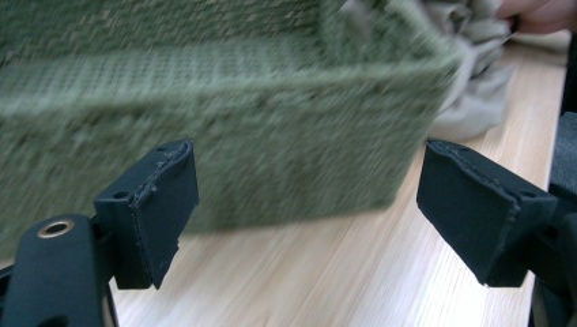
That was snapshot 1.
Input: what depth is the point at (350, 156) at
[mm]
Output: 170 millimeters
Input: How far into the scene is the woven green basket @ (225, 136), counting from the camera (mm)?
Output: 148 millimeters
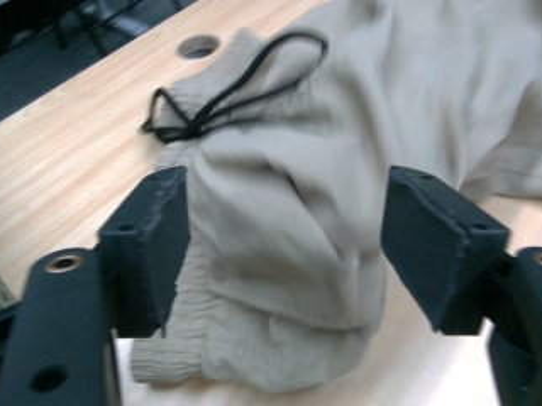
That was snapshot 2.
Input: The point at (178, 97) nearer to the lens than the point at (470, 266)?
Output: nope
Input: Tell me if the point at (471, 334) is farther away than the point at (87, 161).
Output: nope
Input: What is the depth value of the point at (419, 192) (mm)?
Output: 91 millimeters
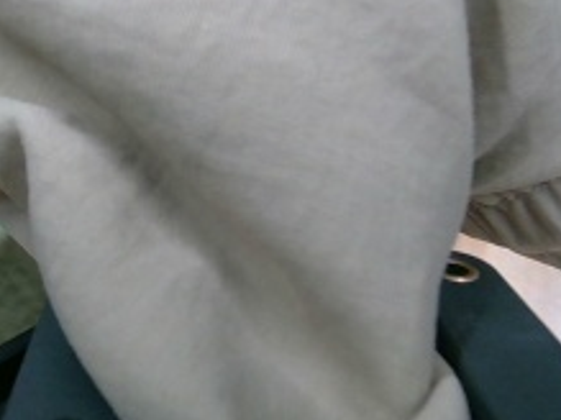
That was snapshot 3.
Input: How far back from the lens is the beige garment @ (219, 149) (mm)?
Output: 62 millimeters
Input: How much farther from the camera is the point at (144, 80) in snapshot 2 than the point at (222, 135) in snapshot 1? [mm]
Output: 247 millimeters
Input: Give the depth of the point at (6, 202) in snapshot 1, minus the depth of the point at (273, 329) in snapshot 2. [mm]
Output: -54 millimeters
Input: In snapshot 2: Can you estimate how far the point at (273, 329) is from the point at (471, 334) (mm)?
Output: 146 millimeters
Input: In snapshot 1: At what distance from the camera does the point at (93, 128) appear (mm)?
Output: 136 millimeters
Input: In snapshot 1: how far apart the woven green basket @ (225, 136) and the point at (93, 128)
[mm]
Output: 60 millimeters
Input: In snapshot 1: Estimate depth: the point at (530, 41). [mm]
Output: 357 millimeters
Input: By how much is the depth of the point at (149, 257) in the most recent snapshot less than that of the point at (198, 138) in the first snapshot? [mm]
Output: 84 millimeters
